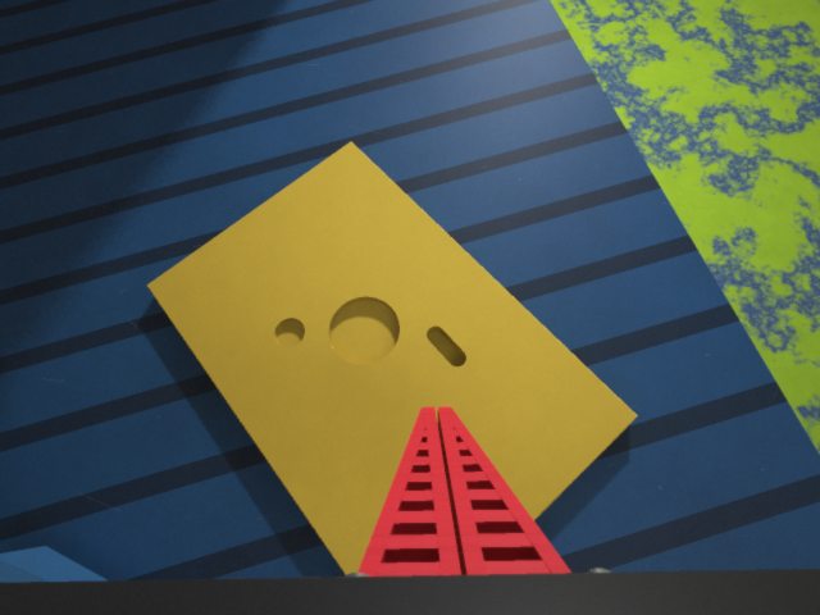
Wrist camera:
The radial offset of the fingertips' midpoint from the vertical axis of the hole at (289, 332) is 0.09 meters.
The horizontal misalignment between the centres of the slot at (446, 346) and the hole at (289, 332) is 0.08 meters.
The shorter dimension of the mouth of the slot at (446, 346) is 0.01 meters.
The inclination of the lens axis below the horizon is 69°.
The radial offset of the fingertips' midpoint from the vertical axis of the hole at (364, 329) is 0.06 meters.
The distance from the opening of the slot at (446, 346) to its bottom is 0.01 meters.
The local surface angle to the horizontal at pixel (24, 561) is 90°.
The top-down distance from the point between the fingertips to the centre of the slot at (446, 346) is 0.04 meters.
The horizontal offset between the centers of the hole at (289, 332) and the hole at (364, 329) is 0.04 meters.
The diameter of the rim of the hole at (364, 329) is 0.04 meters.
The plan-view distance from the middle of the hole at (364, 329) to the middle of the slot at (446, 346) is 0.04 meters.
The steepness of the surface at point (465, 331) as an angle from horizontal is 0°.
